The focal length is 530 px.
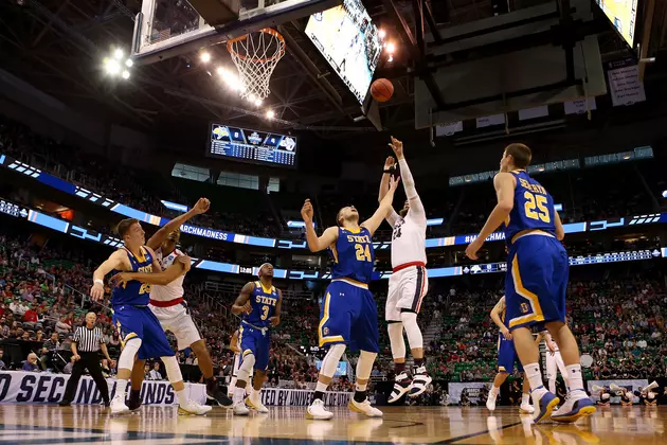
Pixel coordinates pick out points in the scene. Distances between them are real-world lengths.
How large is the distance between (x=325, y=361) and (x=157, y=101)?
25.7m

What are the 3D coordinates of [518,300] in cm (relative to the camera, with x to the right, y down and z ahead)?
(135, 57, 386)

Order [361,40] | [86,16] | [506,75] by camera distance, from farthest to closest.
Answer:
[86,16] > [361,40] > [506,75]

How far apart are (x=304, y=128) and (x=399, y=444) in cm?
2746

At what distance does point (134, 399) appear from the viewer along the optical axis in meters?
5.77

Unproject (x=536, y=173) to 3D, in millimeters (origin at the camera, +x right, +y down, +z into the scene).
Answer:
(12758, -3098, 33125)

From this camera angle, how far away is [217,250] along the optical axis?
114ft

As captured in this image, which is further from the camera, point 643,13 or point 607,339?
point 607,339

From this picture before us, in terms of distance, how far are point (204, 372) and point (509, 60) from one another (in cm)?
631

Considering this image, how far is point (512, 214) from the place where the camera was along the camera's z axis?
4.10 meters

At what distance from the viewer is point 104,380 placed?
869 cm

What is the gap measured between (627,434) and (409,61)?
268 inches

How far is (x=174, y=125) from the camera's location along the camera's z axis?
33.0m

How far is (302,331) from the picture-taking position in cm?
3072

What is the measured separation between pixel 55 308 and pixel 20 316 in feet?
7.99

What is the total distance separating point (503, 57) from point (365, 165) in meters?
28.8

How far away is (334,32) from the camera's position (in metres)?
9.51

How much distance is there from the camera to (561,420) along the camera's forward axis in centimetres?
373

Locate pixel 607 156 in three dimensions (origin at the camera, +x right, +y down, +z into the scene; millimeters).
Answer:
(16653, -4026, 32031)

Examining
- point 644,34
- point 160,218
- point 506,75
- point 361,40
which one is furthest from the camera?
point 160,218

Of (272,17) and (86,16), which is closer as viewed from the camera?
(272,17)

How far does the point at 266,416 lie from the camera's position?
5.50 meters

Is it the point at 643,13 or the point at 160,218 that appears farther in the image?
the point at 160,218
